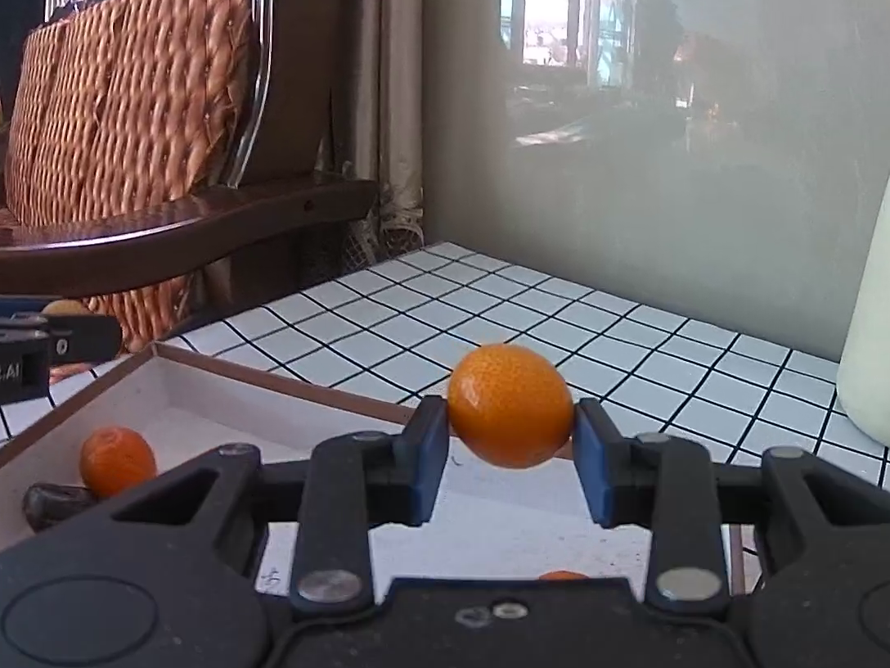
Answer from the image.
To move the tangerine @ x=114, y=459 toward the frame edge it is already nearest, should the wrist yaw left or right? Right
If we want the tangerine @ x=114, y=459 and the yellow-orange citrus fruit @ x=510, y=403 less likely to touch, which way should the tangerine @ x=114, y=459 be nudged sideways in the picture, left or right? Left
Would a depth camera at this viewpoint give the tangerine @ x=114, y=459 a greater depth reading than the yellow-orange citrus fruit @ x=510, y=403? Yes
